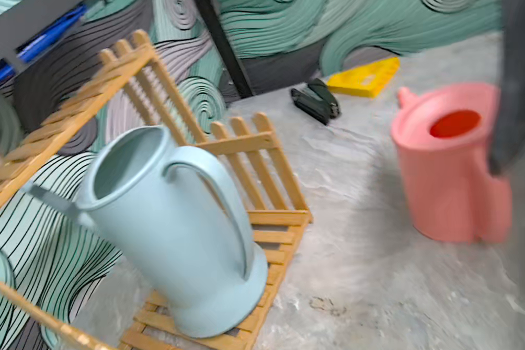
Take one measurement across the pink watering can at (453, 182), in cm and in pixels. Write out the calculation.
Actual size: about 14.6 cm
Edge pixels: (442, 88), (460, 241)
Apparent size = sqrt((460 - 442)^2 + (241 - 88)^2) = 154 px
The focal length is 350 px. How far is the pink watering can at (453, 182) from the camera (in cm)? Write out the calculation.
Distance from the camera = focal length * actual size / apparent size = 350 * 14.6 / 154 = 33.2 cm
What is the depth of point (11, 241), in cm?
60.0
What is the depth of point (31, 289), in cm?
62.2
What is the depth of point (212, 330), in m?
0.407
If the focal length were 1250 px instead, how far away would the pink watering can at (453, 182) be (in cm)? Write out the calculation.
Distance from the camera = focal length * actual size / apparent size = 1250 * 14.6 / 154 = 118.5 cm
